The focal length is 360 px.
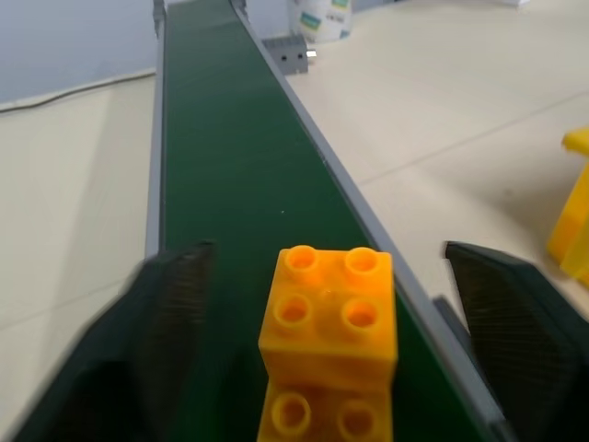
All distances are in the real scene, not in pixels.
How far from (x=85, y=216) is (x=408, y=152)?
26.1cm

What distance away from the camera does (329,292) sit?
0.293ft

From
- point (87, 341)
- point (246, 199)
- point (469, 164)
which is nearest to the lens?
point (87, 341)

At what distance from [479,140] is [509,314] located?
0.27m

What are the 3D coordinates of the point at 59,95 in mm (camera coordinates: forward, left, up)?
(451, 296, 162)

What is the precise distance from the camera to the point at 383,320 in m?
0.08

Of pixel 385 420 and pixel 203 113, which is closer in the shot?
pixel 385 420

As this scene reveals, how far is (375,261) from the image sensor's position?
0.09m

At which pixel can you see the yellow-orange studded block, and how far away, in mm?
(329,312), 85 mm

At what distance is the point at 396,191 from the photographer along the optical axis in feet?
0.86

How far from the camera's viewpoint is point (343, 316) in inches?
3.25

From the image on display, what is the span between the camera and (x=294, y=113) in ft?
0.69

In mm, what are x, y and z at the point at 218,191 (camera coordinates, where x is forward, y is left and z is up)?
(162, 34, 14)

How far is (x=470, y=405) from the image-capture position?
0.09m

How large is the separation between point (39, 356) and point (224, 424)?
16.3cm

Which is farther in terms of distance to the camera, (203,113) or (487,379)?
(203,113)

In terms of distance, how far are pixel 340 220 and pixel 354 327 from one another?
0.218ft

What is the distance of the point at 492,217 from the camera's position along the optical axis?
0.23 metres
